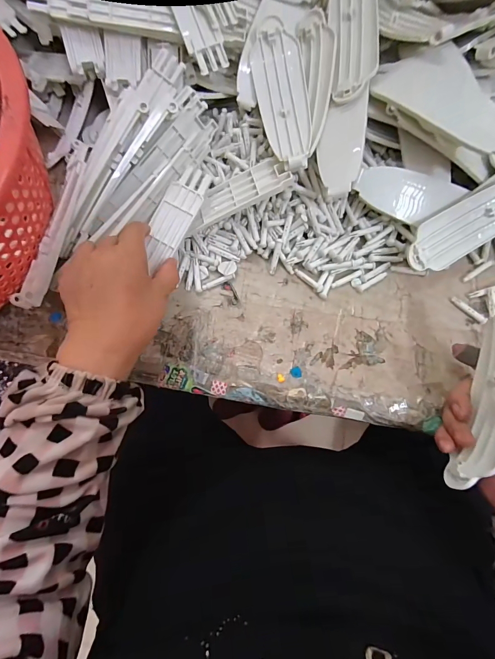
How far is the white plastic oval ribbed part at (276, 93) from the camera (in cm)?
31.6
